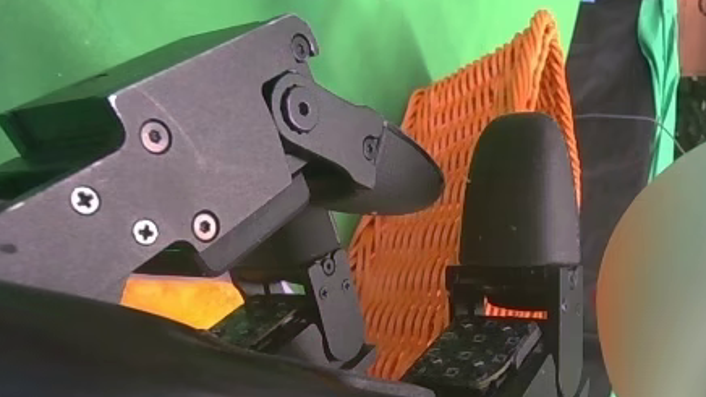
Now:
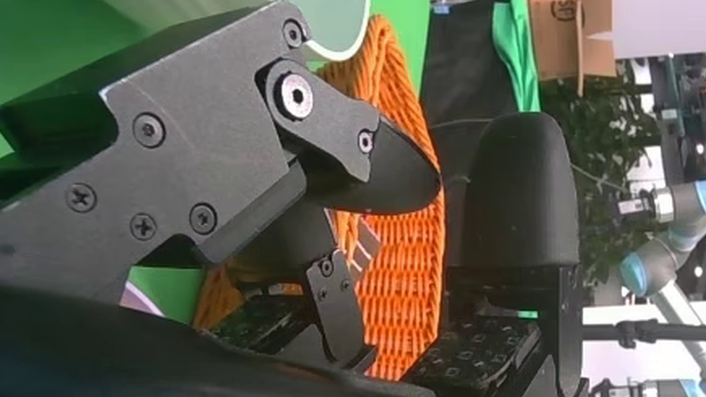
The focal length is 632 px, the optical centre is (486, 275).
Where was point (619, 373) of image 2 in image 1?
out of view
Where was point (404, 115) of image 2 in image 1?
[552, 115]
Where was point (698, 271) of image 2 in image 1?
out of view
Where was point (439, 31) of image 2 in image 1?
[584, 20]
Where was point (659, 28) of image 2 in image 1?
out of view
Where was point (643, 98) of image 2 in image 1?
out of view
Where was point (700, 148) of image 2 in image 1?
out of view
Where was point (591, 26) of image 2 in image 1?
out of view
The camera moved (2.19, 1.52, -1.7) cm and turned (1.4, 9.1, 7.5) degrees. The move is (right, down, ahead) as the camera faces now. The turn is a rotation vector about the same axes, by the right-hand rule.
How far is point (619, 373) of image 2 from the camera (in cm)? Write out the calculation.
Match in image 1: out of view, so can't triangulate
Depth by eye ≈ 213.3 cm
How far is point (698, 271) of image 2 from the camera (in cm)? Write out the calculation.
Match in image 1: out of view, so can't triangulate
Depth by eye ≈ 592.4 cm
